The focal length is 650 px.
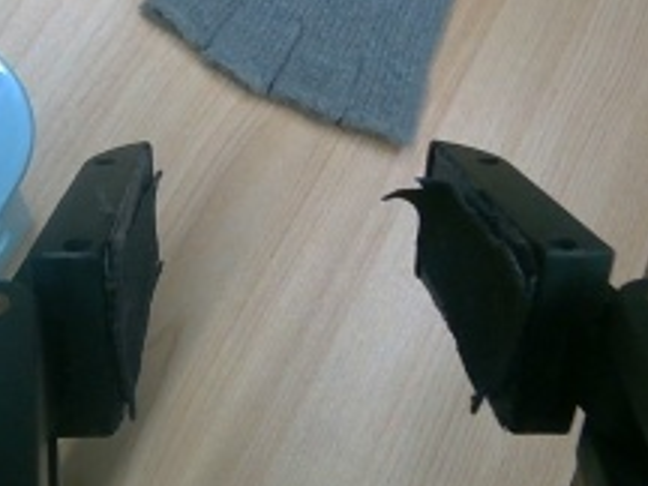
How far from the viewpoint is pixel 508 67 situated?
23.4 centimetres

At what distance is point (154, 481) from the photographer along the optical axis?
0.17m

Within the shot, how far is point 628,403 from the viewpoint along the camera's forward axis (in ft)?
0.25

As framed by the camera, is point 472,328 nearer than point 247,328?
Yes

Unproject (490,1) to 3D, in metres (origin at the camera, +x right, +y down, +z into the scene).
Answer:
(0.059, -0.087, 0.238)

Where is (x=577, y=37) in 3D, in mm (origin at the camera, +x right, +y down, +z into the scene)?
(91, -75, 244)

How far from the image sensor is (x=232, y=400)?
185mm

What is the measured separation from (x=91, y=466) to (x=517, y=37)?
0.20 meters

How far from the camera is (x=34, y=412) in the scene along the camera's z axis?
58 mm

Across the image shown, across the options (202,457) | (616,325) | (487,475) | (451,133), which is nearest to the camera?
(616,325)

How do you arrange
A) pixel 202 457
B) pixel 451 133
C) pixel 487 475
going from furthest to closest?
pixel 451 133 → pixel 487 475 → pixel 202 457

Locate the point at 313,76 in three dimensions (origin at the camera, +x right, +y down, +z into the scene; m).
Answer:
(-0.004, -0.054, 0.209)

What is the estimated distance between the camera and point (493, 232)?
0.297 feet

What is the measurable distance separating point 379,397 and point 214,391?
0.160 feet

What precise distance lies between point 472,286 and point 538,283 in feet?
0.05

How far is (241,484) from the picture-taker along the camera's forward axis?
18.1 centimetres

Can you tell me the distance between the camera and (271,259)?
196mm

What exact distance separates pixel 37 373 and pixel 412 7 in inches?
7.70

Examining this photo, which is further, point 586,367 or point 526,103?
point 526,103

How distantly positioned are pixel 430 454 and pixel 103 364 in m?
0.14

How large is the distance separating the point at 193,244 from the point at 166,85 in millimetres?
52

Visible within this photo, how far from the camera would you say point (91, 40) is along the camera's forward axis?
19.4cm

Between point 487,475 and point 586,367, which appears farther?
point 487,475
